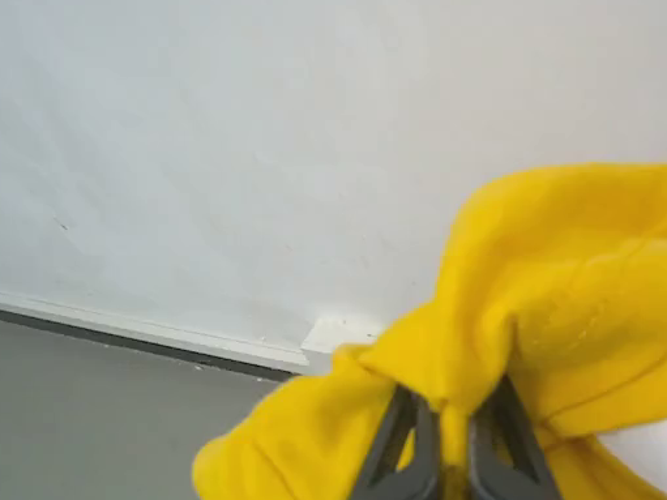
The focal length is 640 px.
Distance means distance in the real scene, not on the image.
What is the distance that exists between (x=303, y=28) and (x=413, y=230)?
19.4 centimetres

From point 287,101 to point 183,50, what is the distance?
0.311 ft

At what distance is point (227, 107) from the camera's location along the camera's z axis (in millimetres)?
587

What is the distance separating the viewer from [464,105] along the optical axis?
1.456ft

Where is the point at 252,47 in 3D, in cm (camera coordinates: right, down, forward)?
(-5.9, -15.1, 51.9)

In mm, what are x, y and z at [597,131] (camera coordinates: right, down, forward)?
(167, -77, 394)

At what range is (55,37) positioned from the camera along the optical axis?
0.626 m

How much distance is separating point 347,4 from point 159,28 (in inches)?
7.33

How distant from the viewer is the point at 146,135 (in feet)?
2.086

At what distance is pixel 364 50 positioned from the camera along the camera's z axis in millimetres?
457

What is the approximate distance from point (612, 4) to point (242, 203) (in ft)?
1.308

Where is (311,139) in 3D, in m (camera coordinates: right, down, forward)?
(-0.018, -0.091, 0.561)

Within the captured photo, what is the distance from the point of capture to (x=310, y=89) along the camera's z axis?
0.518 m

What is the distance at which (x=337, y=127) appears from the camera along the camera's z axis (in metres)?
0.533

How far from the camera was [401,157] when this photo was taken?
51.8 cm

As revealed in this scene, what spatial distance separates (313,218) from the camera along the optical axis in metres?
0.625
